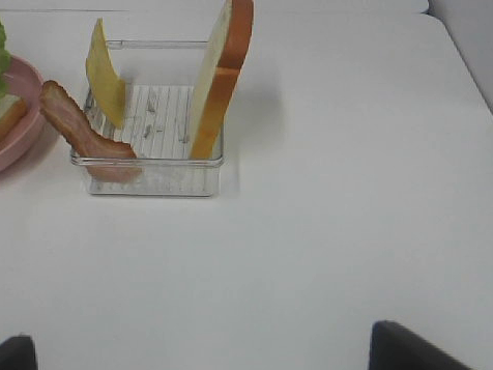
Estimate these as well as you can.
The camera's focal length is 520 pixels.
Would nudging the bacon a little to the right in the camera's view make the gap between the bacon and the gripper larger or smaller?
smaller

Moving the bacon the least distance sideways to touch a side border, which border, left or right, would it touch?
left

